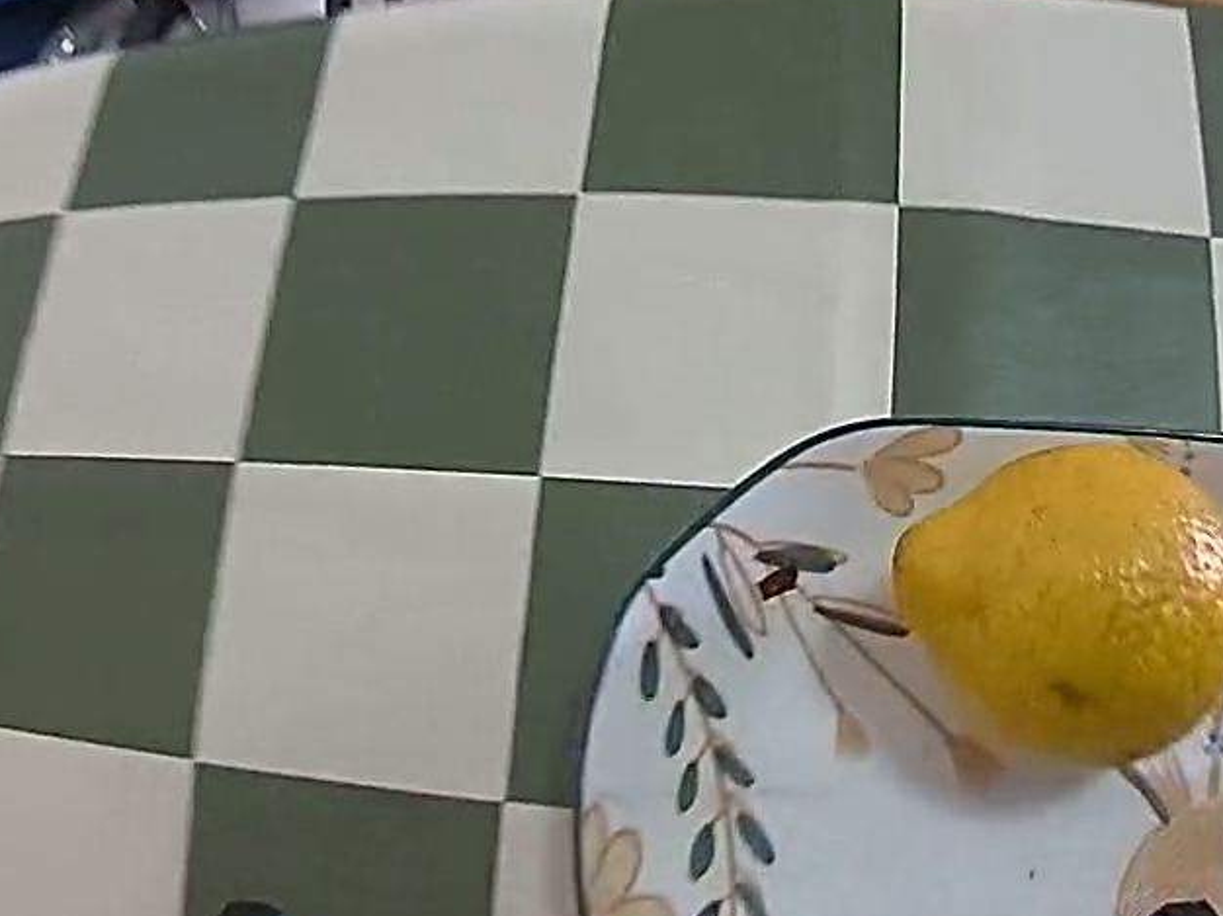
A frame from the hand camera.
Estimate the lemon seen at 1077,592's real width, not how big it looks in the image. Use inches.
approximately 2.2 in
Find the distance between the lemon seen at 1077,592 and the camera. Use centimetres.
approximately 19.7 cm
